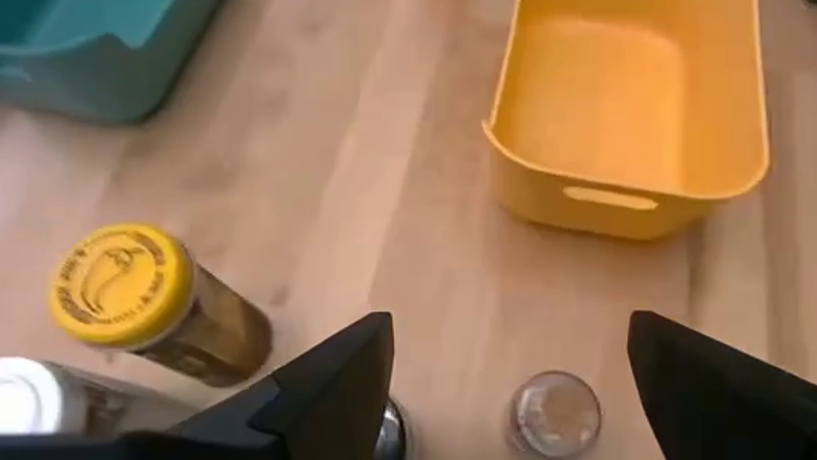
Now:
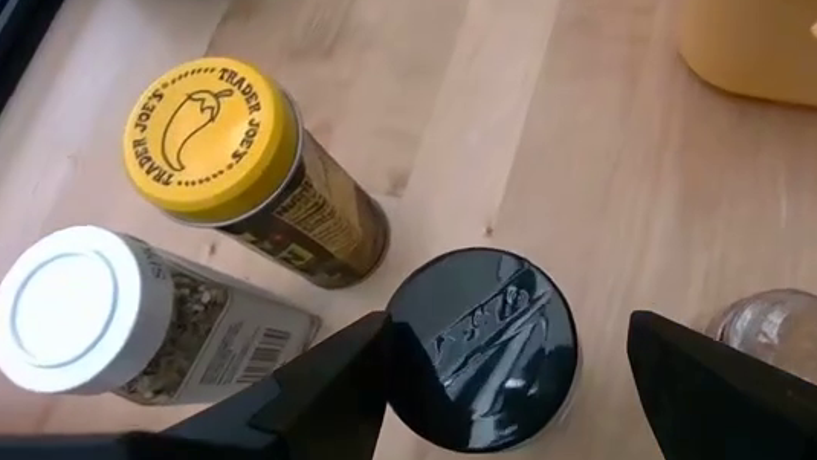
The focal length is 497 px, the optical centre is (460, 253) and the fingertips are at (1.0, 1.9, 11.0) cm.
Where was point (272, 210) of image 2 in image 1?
[173, 336]
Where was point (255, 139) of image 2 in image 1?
[160, 286]
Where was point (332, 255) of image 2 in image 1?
[221, 361]
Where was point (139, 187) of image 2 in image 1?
[62, 324]
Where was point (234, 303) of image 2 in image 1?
[133, 407]
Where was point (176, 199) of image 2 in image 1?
[94, 333]
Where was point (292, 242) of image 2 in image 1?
[187, 355]
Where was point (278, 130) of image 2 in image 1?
[178, 278]
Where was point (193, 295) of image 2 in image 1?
[100, 405]
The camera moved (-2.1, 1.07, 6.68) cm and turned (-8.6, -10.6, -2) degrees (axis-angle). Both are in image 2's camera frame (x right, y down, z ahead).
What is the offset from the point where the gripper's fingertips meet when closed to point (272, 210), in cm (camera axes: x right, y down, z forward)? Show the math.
In image 1: (173, 336)
Lens distortion: small
Without the rotation = (173, 336) rotated by (8.6, 10.6, 2) degrees = (286, 249)
Disparity in y = 249 - 210 = 39 px
Pixels from centre = 249 - 253 = -4 px
Depth = (focal length · move down - pixels from centre · move ahead) / disparity = (497 · 1.07 - (-4) · 6.68) / 39 = (531.79 - (-26.72)) / 39 = 558.51 / 39 = 14.3 cm
Right of the camera = (x - centre x) · depth / focal length = (272 - 460) · 14.3 / 497 = -5.4 cm
Down from the camera = (y - centre y) · depth / focal length = (210 - 253) · 14.3 / 497 = -1.2 cm
From the fingertips = (right, down, depth) - fingertips = (-5.4, -1.2, 14.3) - (1.0, 1.9, 11.0) = (-6.4, -3.1, 3.3) cm
Between the fingers? no
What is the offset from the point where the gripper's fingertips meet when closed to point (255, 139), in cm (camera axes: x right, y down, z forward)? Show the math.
In image 1: (160, 286)
Lens distortion: small
Without the rotation = (160, 286) rotated by (8.6, 10.6, 2) degrees = (274, 203)
Disparity in y = 203 - 139 = 64 px
Pixels from centre = 203 - 253 = -50 px
Depth = (focal length · move down - pixels from centre · move ahead) / disparity = (497 · 1.07 - (-50) · 6.68) / 64 = (531.79 - (-334)) / 64 = 865.79 / 64 = 13.5 cm
Right of the camera = (x - centre x) · depth / focal length = (255 - 460) · 13.5 / 497 = -5.6 cm
Down from the camera = (y - centre y) · depth / focal length = (139 - 253) · 13.5 / 497 = -3.1 cm
From the fingertips = (right, down, depth) - fingertips = (-5.6, -3.1, 13.5) - (1.0, 1.9, 11.0) = (-6.6, -5.0, 2.5) cm
Between the fingers? no
